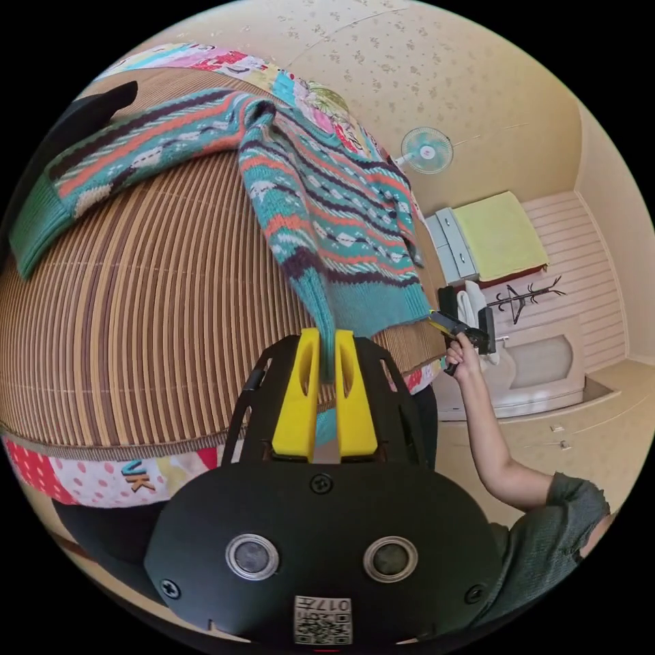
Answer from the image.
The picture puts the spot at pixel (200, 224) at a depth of 7.5 inches.
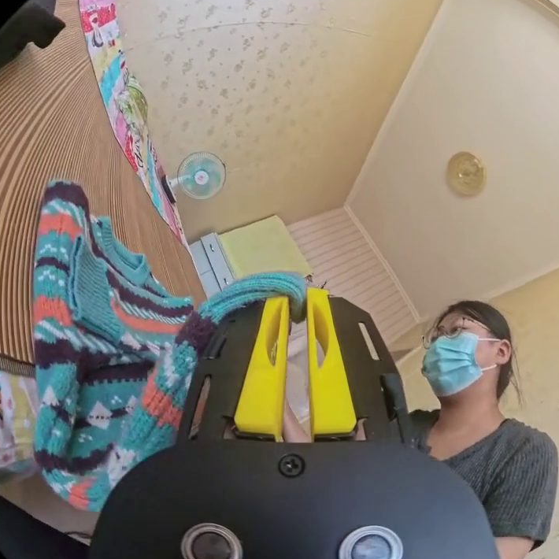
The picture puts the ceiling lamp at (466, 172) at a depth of 67.9 inches.
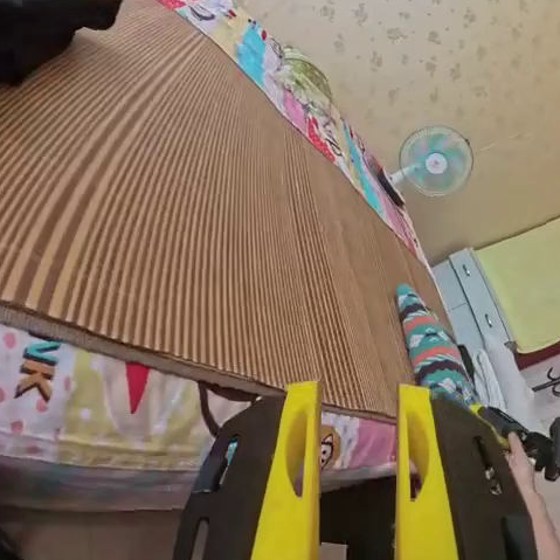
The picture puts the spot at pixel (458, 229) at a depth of 109.2 inches.
